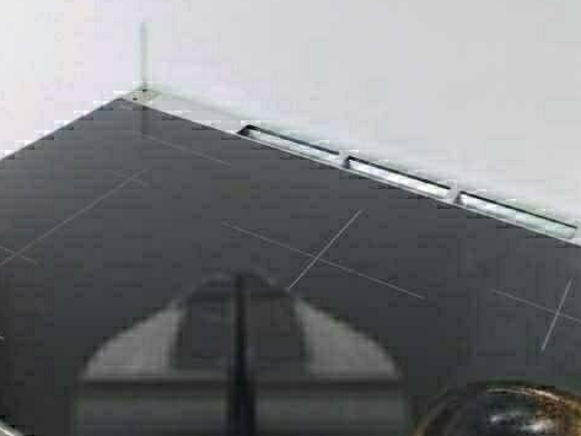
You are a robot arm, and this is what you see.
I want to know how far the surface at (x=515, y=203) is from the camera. Approx. 34.1 in
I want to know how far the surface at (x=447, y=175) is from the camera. Approx. 35.2 in
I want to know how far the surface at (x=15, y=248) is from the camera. Approx. 29.1 in
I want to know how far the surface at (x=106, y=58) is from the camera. Approx. 40.4 in
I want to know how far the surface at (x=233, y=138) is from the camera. Approx. 37.4 in
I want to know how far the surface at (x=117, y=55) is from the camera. Approx. 40.0 in
